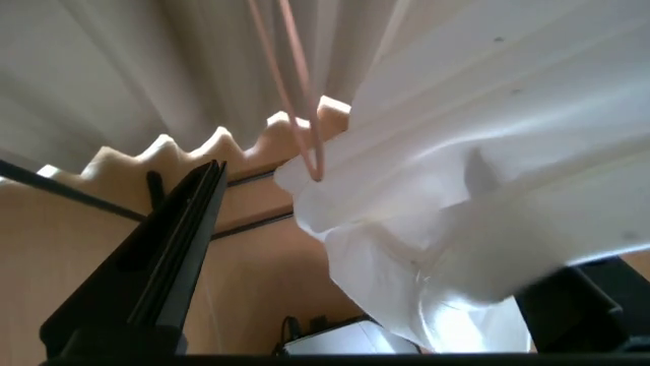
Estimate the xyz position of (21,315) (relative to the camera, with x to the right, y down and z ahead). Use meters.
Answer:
(-0.918, 0.415, 1.024)

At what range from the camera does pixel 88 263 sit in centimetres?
108.1

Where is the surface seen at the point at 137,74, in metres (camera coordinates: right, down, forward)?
(-0.403, -0.234, 0.735)

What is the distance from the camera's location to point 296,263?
1140 millimetres

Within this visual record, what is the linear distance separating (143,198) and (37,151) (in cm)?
31.7

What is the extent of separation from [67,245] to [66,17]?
0.80 m

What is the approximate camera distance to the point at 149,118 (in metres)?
1.01

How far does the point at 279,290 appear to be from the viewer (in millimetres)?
1112

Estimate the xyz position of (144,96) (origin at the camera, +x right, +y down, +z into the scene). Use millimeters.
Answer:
(-435, -210, 825)

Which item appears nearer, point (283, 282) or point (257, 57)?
point (257, 57)

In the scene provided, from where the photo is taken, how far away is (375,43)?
90.2 cm

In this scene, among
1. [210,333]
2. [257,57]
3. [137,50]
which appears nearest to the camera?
[137,50]

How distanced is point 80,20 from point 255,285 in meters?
0.84

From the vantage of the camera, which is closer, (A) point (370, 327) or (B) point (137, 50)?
(B) point (137, 50)

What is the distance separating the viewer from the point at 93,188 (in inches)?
45.32

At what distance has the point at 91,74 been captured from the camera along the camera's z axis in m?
0.75

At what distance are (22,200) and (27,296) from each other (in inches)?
12.50

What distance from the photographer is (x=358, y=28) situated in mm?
878

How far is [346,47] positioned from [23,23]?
706 mm

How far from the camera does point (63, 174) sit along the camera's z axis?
1151mm

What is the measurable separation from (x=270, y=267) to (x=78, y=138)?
721mm

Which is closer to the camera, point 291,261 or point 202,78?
point 202,78

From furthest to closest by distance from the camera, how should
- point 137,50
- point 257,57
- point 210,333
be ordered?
1. point 210,333
2. point 257,57
3. point 137,50
